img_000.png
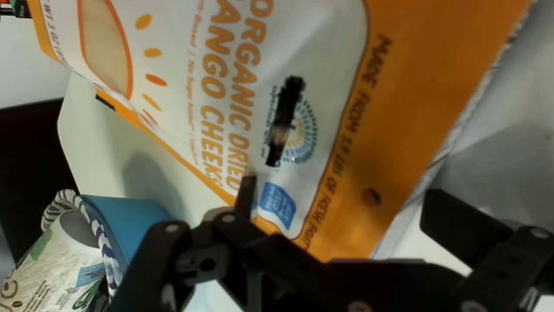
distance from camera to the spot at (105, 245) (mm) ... 273
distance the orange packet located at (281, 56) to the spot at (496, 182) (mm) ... 102
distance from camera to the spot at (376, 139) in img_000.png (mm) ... 97
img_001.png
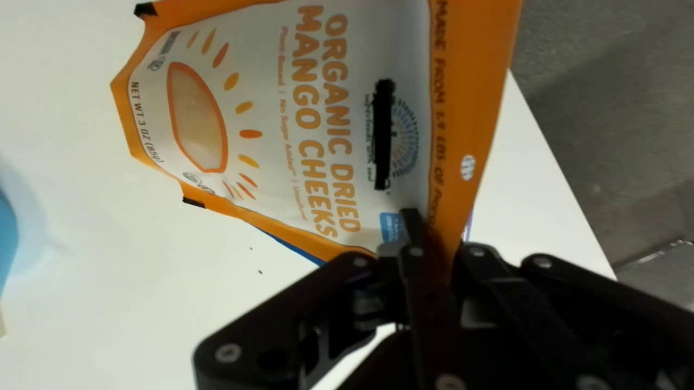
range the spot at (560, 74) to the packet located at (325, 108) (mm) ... 1216
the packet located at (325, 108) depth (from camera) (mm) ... 146
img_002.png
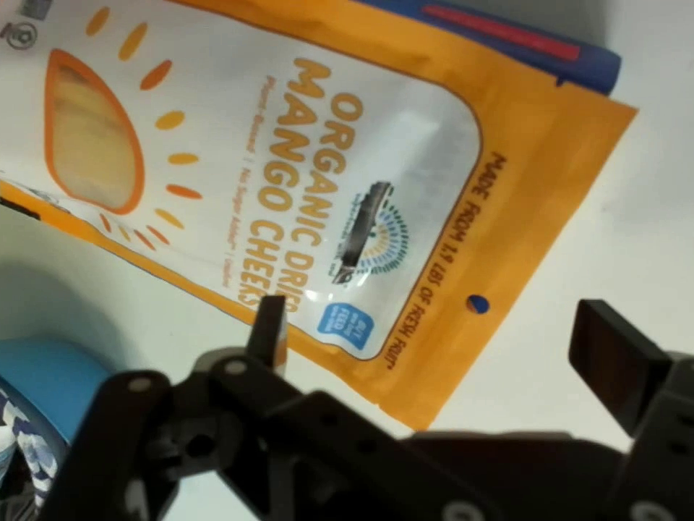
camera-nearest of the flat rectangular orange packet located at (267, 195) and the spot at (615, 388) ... spot at (615, 388)
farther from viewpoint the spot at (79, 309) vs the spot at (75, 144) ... spot at (79, 309)
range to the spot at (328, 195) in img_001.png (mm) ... 167
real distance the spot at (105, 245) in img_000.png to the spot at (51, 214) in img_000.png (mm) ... 109
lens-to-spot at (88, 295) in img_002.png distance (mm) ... 336
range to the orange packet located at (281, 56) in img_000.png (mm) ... 107
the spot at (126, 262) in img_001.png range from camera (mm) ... 407
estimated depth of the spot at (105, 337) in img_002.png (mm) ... 346
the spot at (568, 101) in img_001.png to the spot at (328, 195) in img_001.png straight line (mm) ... 1248
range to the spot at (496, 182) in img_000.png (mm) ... 131
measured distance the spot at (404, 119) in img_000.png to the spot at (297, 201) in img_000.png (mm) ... 60
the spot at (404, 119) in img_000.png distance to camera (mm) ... 88
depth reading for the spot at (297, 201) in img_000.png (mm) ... 133
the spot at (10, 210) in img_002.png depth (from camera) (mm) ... 333
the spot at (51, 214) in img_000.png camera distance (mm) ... 334
